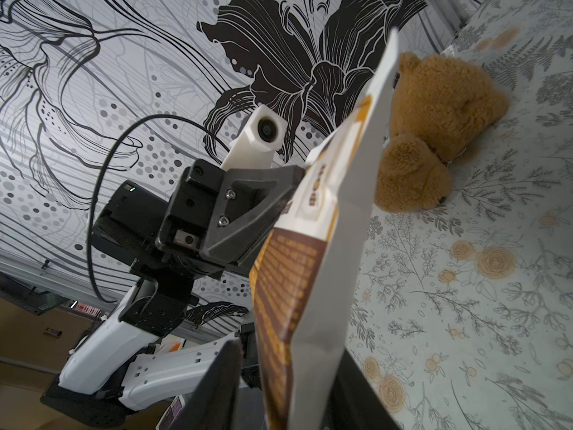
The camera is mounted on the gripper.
What is the depth value of point <525, 374>?

roughly 23.4cm

From where this photo was taken, how far away is the bag at <314, 278>?

roughly 6.4cm

In this picture, how far from the camera is the brown plush bear at <436, 122>?

roughly 36.8cm

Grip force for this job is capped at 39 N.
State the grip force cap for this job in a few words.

39 N

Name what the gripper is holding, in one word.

Bag

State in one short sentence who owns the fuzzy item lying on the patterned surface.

I can't tell who owns it from the photo.

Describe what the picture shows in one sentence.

A gripper holds up a white, brown and yellow bag above a floral-patterned surface where a brown plush toy lies, with a white and black robot arm and a black-and-white floral backdrop behind.

